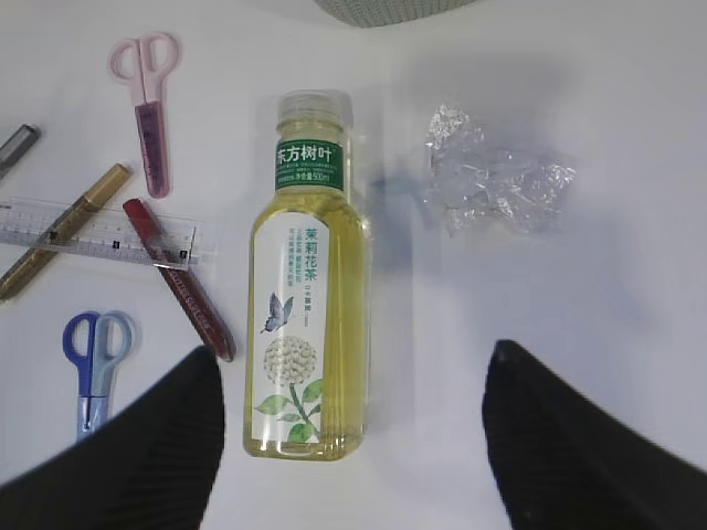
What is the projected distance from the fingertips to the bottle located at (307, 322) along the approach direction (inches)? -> About 5.5 inches, forward only.
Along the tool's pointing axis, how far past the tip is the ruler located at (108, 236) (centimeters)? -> The ruler located at (108, 236): 25.1 centimeters.
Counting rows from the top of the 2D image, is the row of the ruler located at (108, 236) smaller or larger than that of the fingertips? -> The row number is smaller for the ruler located at (108, 236).
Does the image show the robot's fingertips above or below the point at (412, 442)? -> The robot's fingertips appear above the point at (412, 442) in the image.
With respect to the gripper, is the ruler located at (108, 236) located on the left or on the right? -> Left.
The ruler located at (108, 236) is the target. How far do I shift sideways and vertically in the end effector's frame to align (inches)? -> The in-plane displacement from the gripper axis to the ruler located at (108, 236) amounts to 6.4 inches left and 3.1 inches down.
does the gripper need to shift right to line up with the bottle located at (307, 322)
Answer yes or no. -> No
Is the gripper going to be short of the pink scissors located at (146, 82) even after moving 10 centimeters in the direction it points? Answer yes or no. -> Yes
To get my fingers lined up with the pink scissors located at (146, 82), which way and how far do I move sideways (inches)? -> Roughly 5.6 inches left for the pink scissors located at (146, 82).
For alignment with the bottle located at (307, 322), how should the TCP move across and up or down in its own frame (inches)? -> The sideways and vertical offset from the gripper's axis to the bottle located at (307, 322) is 0.8 inches left and 3.2 inches down.
